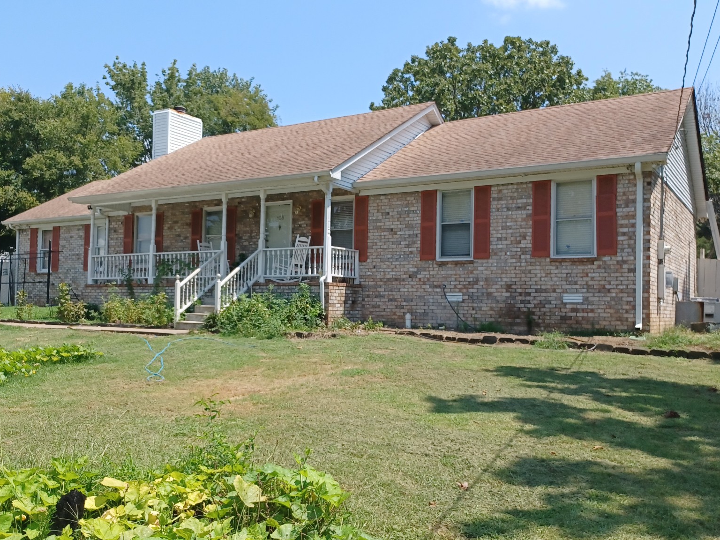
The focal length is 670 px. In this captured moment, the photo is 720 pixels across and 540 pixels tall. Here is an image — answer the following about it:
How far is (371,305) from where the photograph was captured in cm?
1569

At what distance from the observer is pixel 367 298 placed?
15725 millimetres

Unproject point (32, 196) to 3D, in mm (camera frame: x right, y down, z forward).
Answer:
(-15942, -3567, 32252)

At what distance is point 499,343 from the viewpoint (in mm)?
11583

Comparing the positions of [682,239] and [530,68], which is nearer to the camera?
[682,239]

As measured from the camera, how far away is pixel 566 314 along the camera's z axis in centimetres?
1342

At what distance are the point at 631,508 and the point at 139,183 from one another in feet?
54.8

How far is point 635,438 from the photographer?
18.0ft

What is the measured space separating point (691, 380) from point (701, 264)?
41.2ft

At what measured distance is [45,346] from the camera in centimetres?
1050

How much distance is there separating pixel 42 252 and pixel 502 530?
2352cm

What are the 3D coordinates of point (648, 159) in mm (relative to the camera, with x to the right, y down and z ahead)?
(5241, -2013, 12410)

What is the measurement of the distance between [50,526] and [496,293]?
39.2 feet

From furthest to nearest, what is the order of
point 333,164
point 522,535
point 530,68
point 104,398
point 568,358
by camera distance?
point 530,68 > point 333,164 > point 568,358 > point 104,398 > point 522,535

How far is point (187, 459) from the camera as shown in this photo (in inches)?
164

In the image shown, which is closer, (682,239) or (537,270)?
(537,270)

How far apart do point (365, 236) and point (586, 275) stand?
16.7ft

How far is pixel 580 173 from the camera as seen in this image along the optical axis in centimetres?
1343

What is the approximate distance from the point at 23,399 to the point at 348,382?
3.40 metres

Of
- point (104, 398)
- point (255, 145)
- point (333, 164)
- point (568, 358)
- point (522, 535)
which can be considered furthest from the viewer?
point (255, 145)

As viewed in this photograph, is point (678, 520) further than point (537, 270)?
No

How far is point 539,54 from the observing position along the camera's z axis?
32797 mm

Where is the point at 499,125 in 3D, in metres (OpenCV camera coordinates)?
(3.61, -3.74, 17.53)
